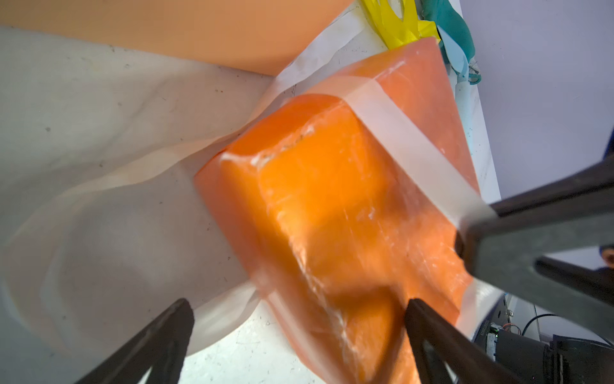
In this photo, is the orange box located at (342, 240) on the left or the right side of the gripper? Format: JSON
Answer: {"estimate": "right"}
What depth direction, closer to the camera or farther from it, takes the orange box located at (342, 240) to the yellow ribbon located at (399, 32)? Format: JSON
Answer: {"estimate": "farther"}
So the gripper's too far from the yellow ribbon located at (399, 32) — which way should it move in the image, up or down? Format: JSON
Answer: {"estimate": "up"}
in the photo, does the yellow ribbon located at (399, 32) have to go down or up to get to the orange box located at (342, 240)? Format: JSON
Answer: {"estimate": "down"}
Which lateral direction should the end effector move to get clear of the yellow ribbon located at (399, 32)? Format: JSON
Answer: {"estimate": "left"}
